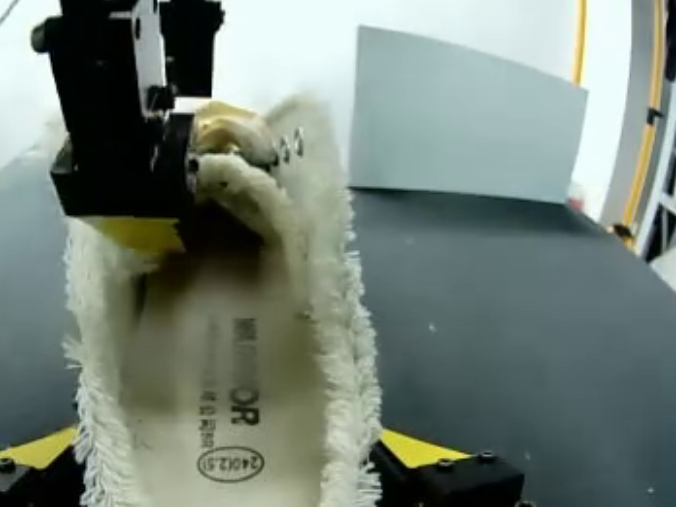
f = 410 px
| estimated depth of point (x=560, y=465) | 0.129m. |
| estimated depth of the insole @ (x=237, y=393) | 0.109m. |
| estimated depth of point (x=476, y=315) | 0.211m. |
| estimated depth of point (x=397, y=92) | 0.328m. |
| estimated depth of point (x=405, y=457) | 0.090m. |
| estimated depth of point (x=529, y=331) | 0.205m. |
